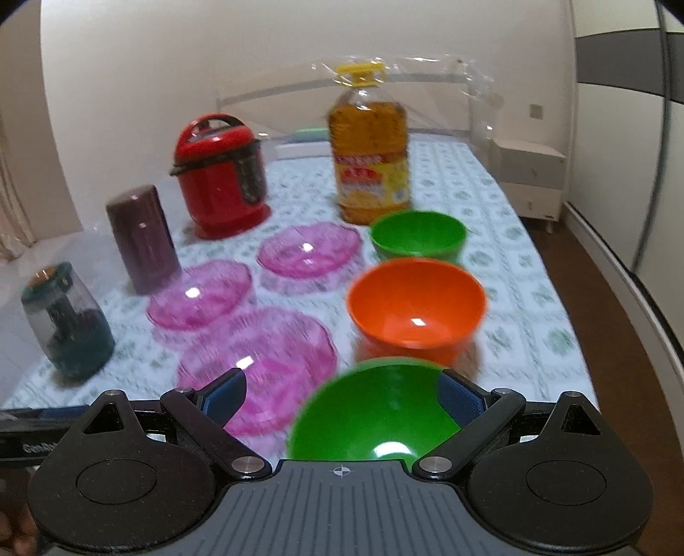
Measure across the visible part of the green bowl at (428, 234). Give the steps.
Actual size ≈ 14.8 cm
Edge pixels: (370, 233), (466, 238)
Size in pixels = sqrt((466 - 370)^2 + (238 - 233)^2) = 96 px
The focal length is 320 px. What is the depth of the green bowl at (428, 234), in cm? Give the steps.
Depth = focal length * actual size / size in pixels = 320 * 14.8 / 96 = 49.3 cm
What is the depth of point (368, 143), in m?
0.574
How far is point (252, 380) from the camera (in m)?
0.352
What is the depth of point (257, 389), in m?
0.341
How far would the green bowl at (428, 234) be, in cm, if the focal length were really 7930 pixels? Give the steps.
Depth = focal length * actual size / size in pixels = 7930 * 14.8 / 96 = 1222.5 cm
